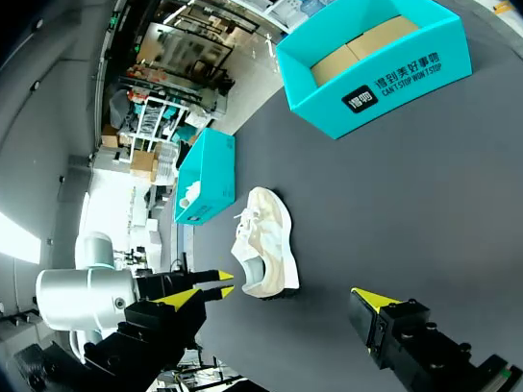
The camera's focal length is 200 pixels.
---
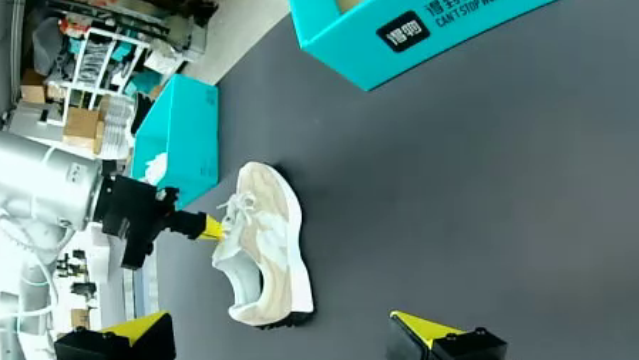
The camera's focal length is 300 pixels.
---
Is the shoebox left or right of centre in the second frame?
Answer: left
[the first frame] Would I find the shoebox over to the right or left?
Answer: right
